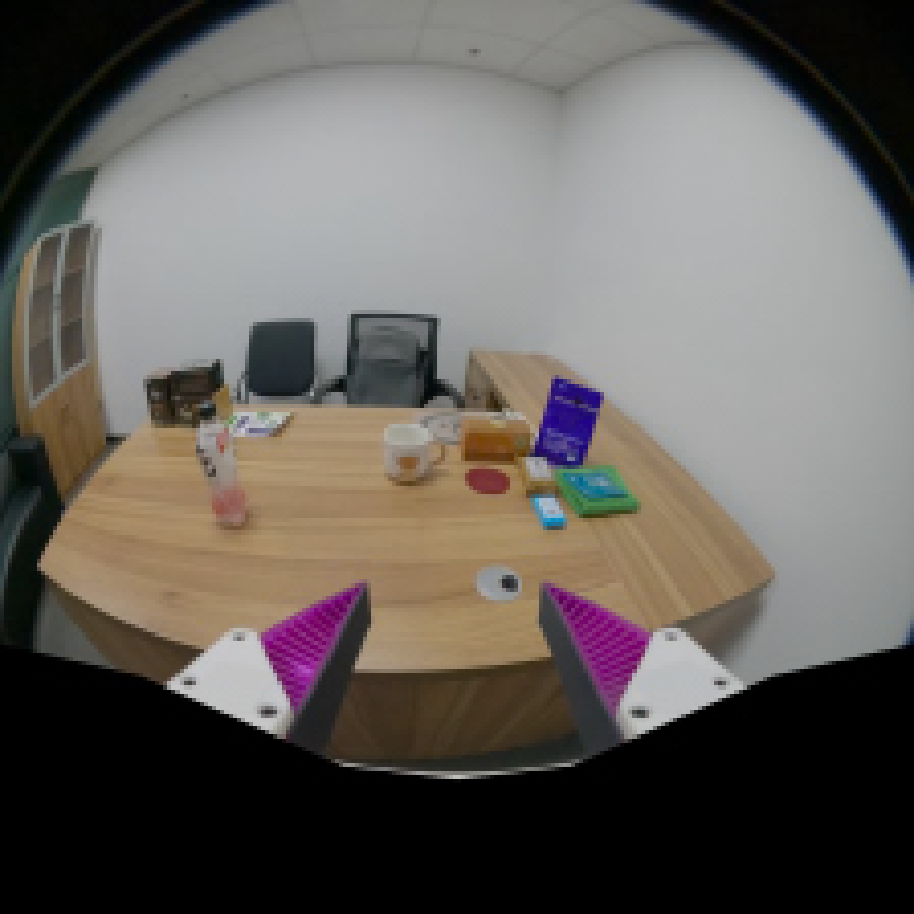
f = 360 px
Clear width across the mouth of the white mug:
8.0cm
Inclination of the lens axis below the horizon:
30 degrees
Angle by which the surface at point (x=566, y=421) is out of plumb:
10 degrees
